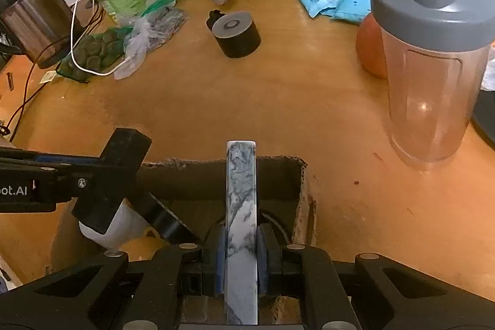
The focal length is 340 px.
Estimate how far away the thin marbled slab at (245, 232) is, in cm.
13.6
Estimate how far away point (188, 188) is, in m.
0.318
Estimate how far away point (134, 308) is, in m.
0.062
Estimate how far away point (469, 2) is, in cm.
13.7
